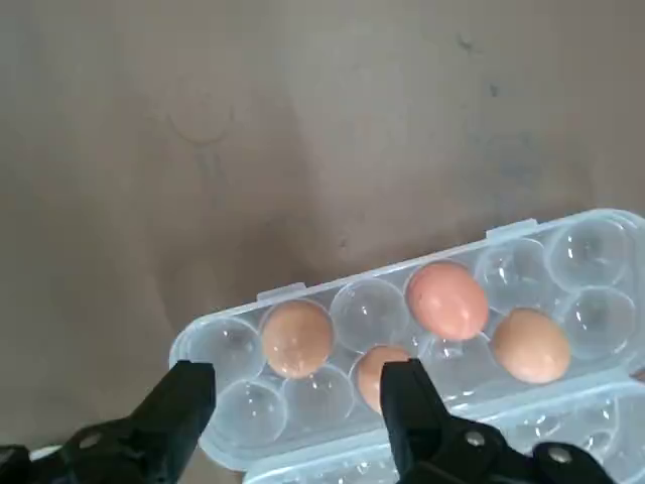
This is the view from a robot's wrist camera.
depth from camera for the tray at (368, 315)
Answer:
Estimated at 260 millimetres.
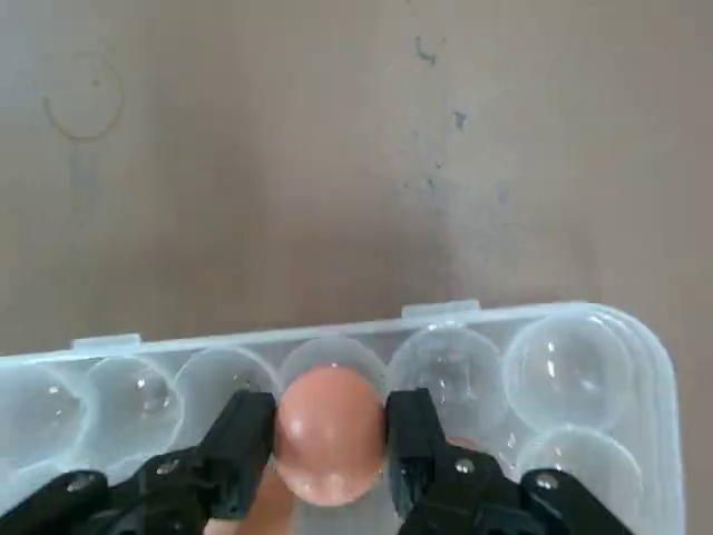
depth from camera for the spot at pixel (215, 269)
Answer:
Estimated at 213 millimetres.
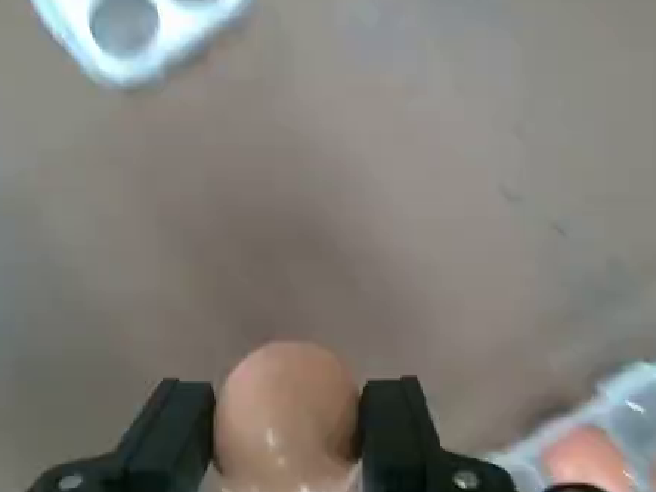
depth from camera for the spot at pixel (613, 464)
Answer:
Estimated at 316 millimetres.
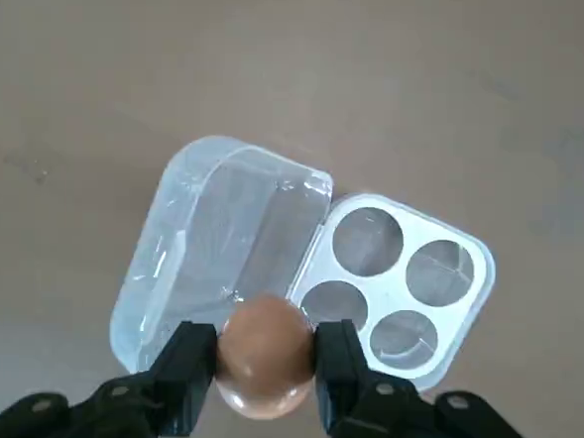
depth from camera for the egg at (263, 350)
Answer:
Estimated at 121 millimetres.
